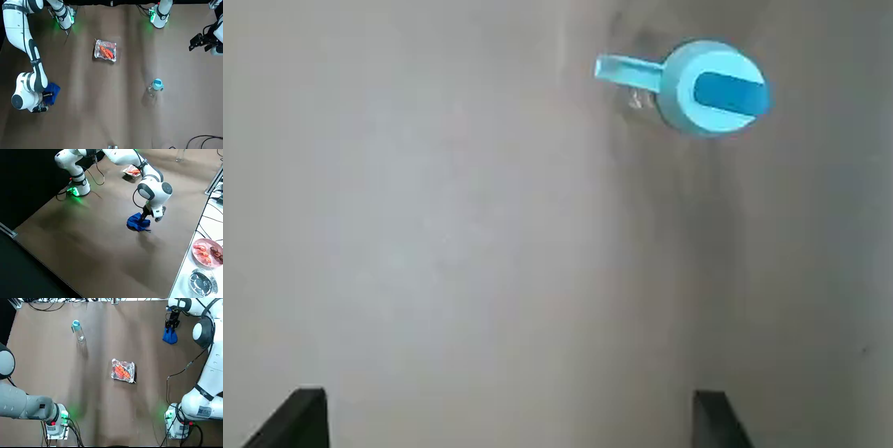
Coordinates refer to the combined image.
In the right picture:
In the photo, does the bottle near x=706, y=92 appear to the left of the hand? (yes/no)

no

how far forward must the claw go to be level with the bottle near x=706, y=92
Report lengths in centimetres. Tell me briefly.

The gripper's remaining advance to be level with the bottle near x=706, y=92 is 26.4 cm.

